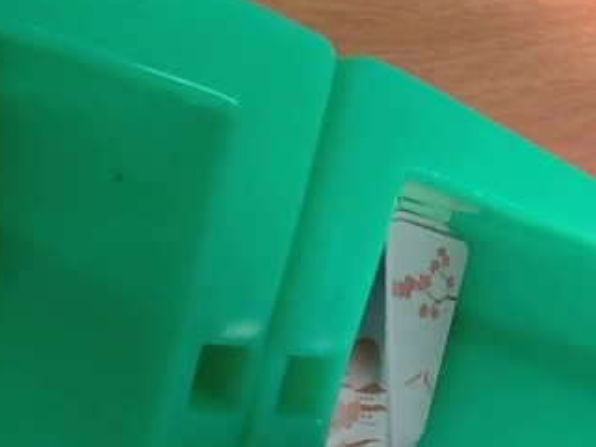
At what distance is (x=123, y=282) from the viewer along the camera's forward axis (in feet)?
0.244

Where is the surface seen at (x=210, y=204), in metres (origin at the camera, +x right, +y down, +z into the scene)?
(-0.008, -0.002, 0.067)

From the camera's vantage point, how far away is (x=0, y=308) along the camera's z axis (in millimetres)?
96

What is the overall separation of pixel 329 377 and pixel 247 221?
0.020 meters

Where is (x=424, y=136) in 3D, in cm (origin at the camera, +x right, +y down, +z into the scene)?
(1.4, -1.0, 8.1)

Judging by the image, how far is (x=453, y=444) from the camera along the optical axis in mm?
181

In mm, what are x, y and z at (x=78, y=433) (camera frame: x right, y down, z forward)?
(-23, 22, 77)

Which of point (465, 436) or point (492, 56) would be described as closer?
point (465, 436)

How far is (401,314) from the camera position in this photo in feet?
0.555

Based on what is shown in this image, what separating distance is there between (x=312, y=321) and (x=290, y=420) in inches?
0.42

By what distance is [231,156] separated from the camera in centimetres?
6.7

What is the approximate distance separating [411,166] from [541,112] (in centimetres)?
15.5

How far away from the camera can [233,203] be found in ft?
0.222

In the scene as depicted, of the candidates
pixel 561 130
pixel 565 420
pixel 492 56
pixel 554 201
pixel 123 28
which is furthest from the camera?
pixel 561 130

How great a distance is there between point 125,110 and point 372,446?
0.407 feet

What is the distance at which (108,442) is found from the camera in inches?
2.87

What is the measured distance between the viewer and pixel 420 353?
17.7 cm

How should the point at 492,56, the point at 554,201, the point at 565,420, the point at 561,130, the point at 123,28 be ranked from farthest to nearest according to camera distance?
the point at 561,130
the point at 492,56
the point at 565,420
the point at 554,201
the point at 123,28

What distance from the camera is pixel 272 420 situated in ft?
0.243

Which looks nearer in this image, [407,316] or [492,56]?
[407,316]

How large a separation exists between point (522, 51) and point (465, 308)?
8.1cm

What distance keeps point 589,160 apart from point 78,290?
20.3 centimetres
